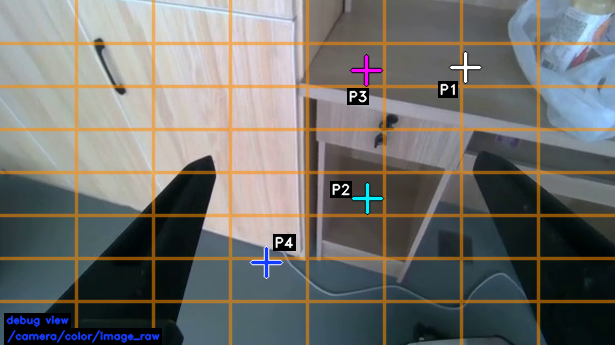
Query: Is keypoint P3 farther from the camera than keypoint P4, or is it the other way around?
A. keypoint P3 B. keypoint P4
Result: B. keypoint P4
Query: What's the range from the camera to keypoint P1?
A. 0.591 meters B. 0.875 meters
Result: A. 0.591 meters
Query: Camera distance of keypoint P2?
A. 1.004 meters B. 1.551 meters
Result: A. 1.004 meters
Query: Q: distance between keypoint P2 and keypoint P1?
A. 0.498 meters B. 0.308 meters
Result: A. 0.498 meters
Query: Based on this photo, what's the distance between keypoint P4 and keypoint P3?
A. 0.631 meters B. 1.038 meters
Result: A. 0.631 meters
